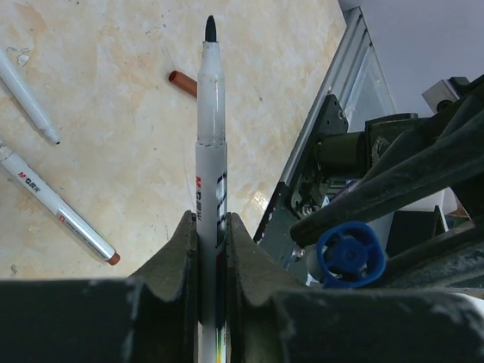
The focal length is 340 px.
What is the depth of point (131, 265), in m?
0.257
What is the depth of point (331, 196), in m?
0.486
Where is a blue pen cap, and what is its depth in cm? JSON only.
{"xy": [350, 254], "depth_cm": 6.4}
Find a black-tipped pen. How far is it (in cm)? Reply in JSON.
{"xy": [211, 33], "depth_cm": 9.4}
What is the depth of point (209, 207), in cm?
10.7
